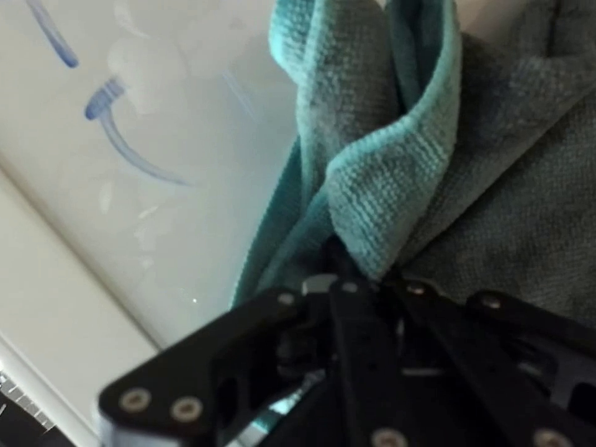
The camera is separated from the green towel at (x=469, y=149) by 0.149 m.
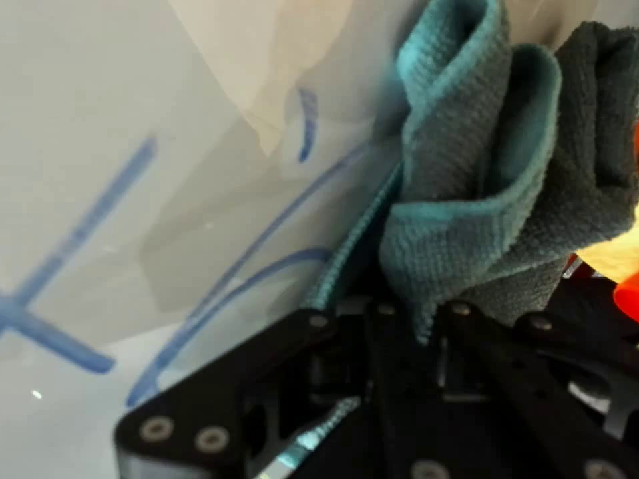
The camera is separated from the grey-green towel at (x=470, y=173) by 0.129 m.
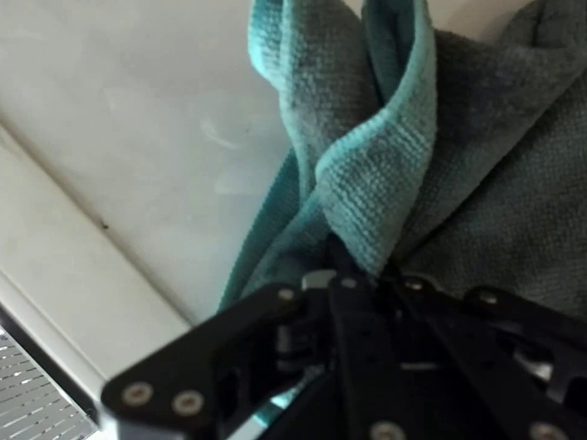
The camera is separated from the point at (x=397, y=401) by 0.074 m.
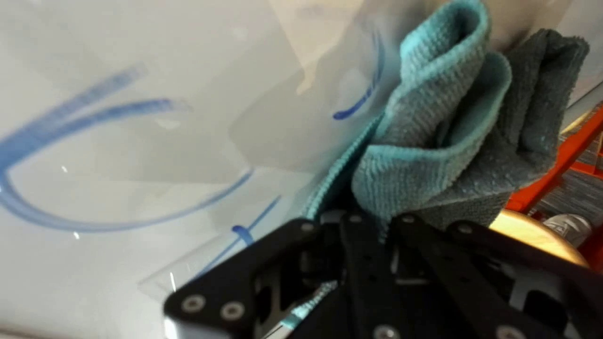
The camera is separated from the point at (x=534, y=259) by 0.105 m.
